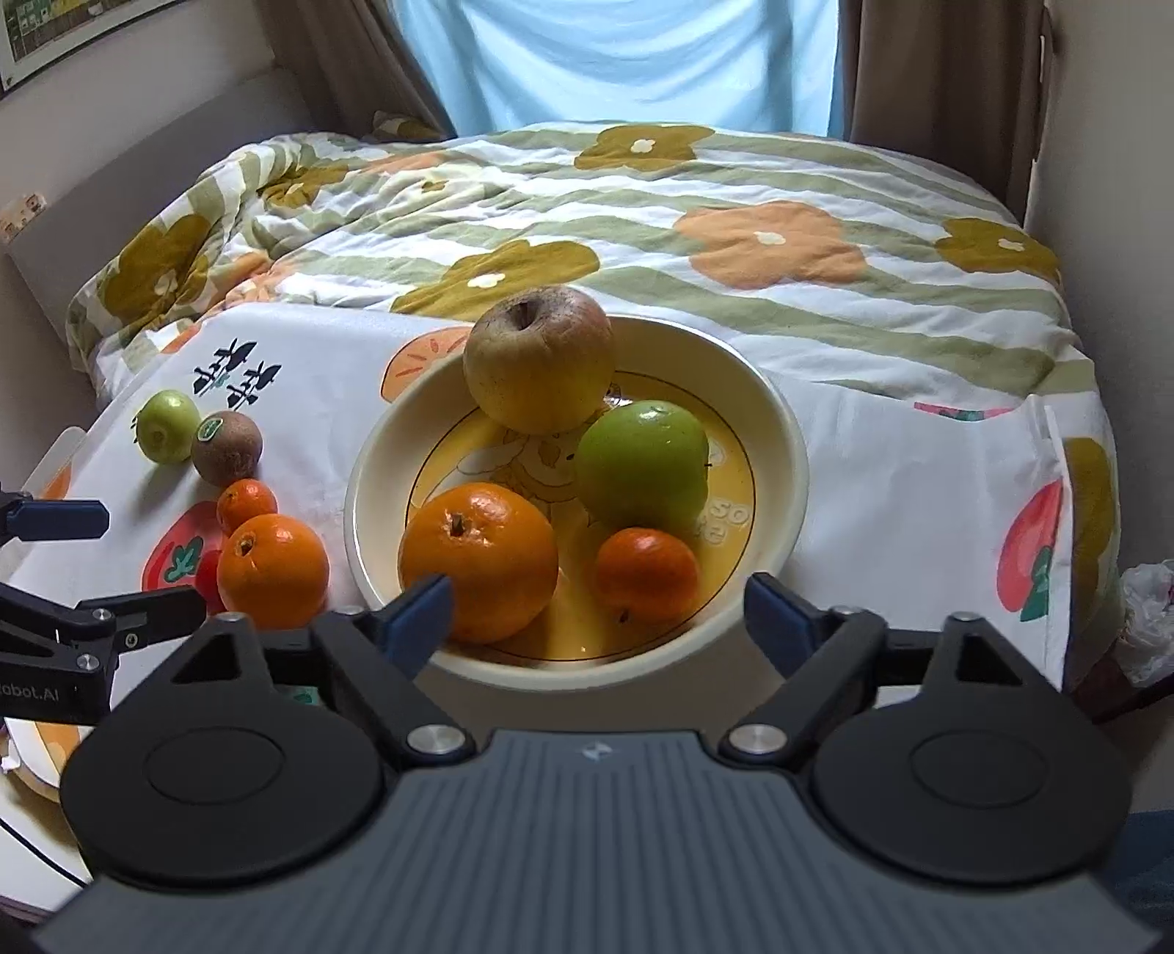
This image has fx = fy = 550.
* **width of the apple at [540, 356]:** 3 inches
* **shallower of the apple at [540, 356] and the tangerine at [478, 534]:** the tangerine
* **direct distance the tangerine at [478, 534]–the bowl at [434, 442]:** 4 inches
